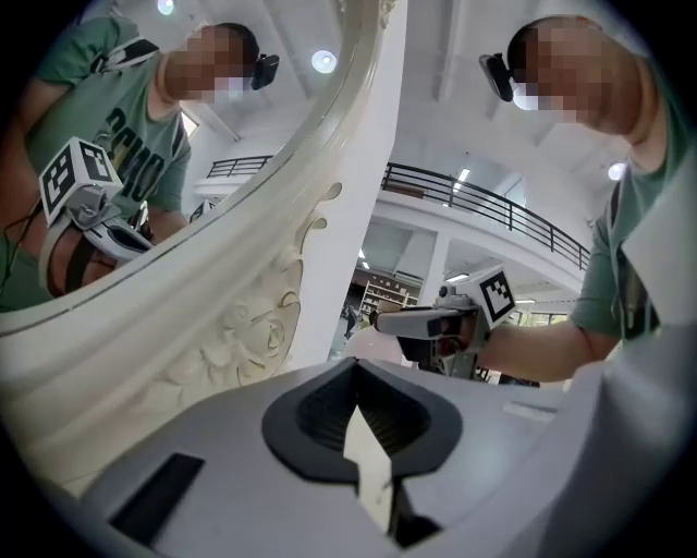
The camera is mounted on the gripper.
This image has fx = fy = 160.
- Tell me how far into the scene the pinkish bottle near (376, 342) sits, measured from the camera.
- 19.7 cm
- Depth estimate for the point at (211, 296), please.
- 9.1 cm
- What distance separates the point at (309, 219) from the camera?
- 19.7 cm
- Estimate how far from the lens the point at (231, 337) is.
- 12.4 cm
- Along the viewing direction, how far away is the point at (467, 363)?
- 18.0 cm
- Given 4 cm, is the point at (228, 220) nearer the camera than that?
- no
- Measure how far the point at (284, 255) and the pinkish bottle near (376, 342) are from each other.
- 15.0 cm
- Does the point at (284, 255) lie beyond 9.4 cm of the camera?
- yes
